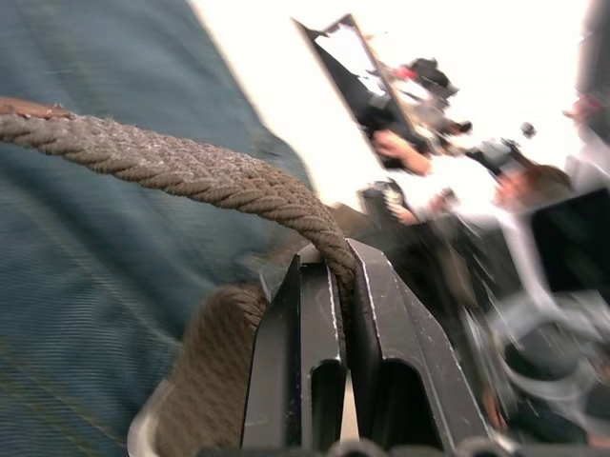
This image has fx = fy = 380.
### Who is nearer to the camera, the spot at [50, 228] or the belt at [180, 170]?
The belt at [180, 170].

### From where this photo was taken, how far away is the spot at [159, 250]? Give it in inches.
~6.3 in.

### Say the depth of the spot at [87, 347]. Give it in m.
~0.115 m.

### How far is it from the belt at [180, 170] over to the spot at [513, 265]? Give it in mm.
~123 mm.

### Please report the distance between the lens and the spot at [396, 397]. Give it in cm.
~6.1 cm.

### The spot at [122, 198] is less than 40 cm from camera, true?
Yes.

